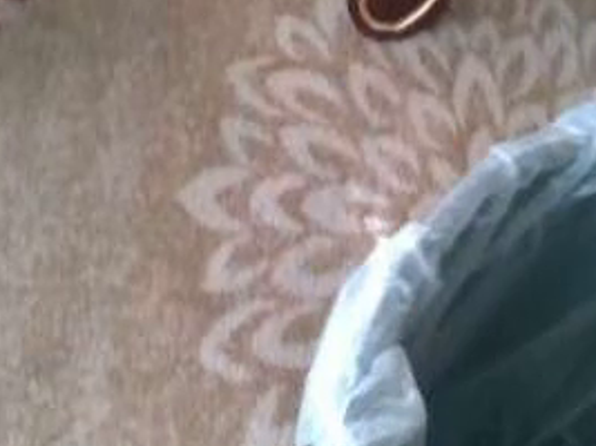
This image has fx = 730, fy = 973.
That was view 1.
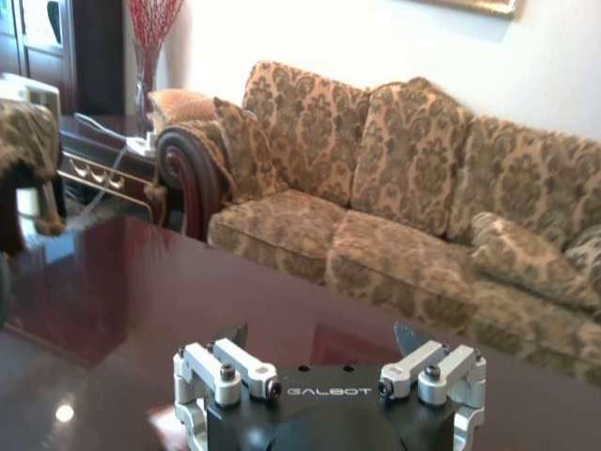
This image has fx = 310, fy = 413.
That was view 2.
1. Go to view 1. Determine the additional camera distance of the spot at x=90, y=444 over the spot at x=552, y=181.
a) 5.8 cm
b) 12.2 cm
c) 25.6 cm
c) 25.6 cm
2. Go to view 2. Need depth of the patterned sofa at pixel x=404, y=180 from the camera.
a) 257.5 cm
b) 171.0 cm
b) 171.0 cm
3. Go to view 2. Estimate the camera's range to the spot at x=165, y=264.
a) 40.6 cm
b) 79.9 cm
b) 79.9 cm
